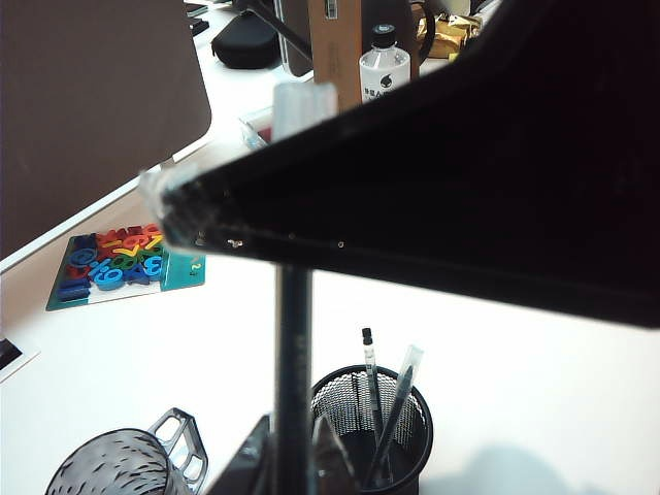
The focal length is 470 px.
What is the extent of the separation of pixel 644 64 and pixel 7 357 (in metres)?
0.59

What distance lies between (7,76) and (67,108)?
7.4 cm

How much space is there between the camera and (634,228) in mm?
66

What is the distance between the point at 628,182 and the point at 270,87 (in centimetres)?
94.7

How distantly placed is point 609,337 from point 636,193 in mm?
471

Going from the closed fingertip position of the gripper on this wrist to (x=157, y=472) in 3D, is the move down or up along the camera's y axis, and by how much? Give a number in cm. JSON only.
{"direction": "down", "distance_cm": 13.6}

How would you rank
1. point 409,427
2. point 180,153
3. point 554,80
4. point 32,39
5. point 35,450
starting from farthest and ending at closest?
1. point 180,153
2. point 32,39
3. point 35,450
4. point 409,427
5. point 554,80

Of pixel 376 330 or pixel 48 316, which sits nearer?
pixel 376 330

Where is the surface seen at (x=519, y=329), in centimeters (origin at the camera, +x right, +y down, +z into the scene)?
(18.4, 8.3, 47.9)

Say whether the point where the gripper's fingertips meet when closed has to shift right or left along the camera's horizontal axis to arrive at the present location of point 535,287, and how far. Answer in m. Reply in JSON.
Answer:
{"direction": "right", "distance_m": 0.038}

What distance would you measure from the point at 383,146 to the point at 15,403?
20.48 inches

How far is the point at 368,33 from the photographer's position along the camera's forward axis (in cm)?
72.3

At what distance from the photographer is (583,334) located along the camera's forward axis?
470 millimetres

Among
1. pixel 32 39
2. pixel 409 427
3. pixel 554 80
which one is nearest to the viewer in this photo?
pixel 554 80

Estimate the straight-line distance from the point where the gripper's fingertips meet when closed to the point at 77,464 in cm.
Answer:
29.5

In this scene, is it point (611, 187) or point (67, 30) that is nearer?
point (611, 187)

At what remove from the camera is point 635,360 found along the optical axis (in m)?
0.45

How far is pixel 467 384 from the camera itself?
0.44 metres

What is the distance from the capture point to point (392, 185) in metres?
0.07

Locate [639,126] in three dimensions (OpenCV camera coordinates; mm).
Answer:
(40, -16, 63)

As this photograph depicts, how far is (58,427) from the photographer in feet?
1.41

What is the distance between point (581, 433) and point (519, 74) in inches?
16.55

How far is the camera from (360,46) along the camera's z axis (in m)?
0.69

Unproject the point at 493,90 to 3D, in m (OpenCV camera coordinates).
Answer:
(0.022, -0.022, 0.066)

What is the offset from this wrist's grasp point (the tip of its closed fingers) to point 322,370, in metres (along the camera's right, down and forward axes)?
(-0.007, 0.081, 0.363)

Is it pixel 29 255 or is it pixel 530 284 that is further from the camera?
pixel 29 255

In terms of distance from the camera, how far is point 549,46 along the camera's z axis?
6.2 cm
